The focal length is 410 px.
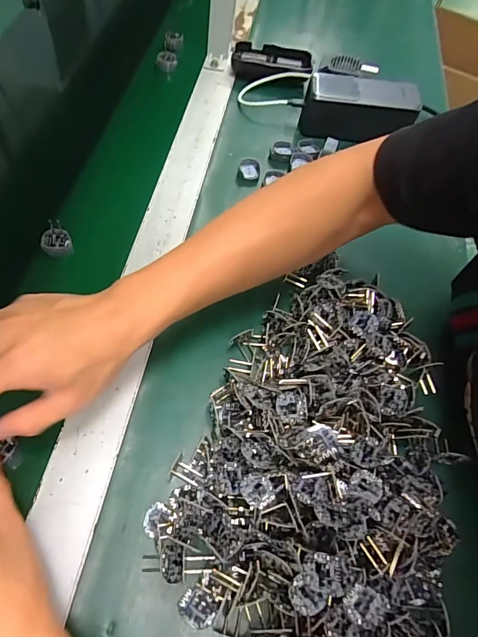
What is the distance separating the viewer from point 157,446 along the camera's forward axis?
0.315 meters

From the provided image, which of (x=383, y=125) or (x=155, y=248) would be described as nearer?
(x=155, y=248)

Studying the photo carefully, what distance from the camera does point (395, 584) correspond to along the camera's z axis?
0.280 m

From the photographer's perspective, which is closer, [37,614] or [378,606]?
[37,614]

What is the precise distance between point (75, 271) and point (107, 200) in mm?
164

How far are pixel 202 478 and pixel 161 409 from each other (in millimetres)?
66

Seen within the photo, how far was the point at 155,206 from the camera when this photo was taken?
0.447 metres

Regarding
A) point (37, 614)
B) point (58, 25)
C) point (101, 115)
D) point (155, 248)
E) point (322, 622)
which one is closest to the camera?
point (37, 614)

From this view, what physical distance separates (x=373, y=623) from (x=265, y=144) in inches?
19.40

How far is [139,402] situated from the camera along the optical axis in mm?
329

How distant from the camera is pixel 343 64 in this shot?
54.9 centimetres

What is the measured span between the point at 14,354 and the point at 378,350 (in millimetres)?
287

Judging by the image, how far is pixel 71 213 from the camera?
780 mm

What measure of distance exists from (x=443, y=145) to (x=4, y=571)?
37.9 cm

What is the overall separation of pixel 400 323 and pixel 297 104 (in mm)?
324

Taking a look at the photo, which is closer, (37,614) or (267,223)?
(37,614)

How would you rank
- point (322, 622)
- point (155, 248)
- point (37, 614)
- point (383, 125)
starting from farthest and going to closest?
point (383, 125) → point (155, 248) → point (322, 622) → point (37, 614)

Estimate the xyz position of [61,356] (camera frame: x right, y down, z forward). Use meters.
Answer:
(-0.115, 0.025, 0.251)

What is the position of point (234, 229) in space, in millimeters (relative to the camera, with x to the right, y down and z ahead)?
(-5, -67, 315)

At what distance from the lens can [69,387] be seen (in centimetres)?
25.7

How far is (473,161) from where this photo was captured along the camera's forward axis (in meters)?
0.277

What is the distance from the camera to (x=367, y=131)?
53.8 cm

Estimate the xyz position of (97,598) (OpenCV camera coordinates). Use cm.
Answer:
(-9.5, 18.8, 25.2)
